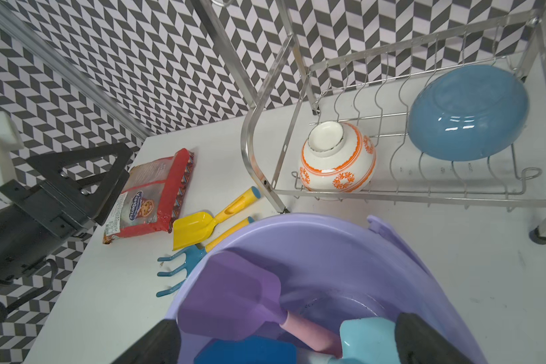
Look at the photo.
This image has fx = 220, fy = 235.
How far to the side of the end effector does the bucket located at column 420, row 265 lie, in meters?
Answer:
0.081 m to the right.
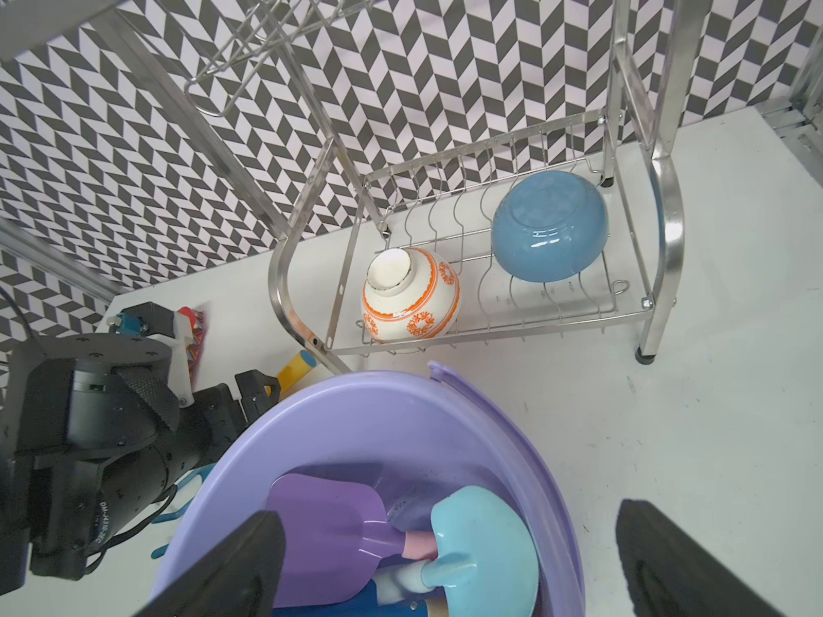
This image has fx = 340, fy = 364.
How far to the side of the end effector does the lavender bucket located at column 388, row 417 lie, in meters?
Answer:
0.027 m to the left.
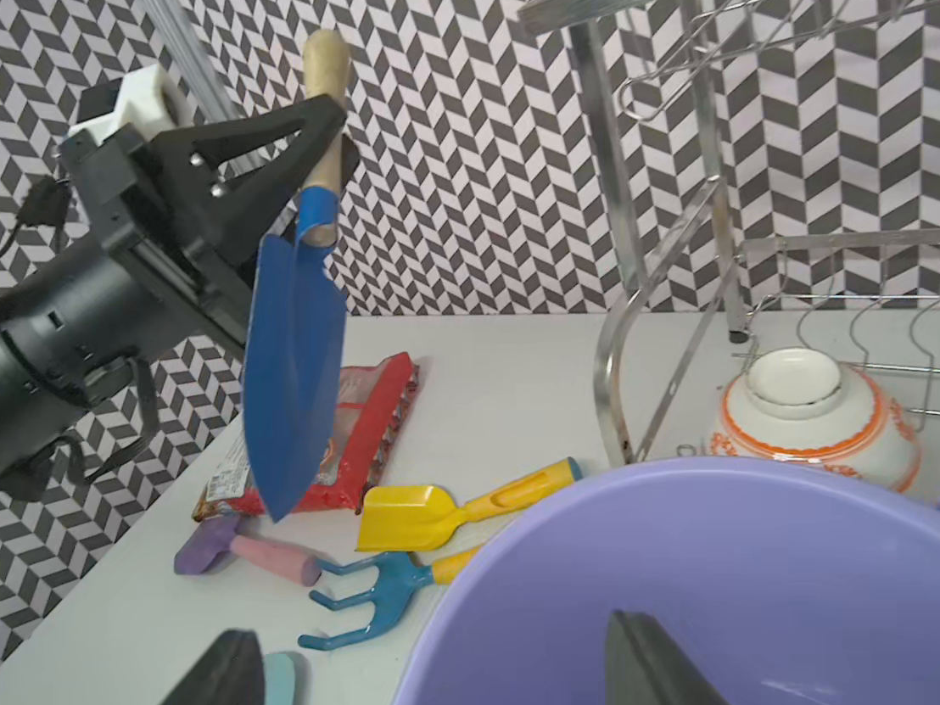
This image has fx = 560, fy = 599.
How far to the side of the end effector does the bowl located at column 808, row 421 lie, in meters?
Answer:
0.219 m to the right.
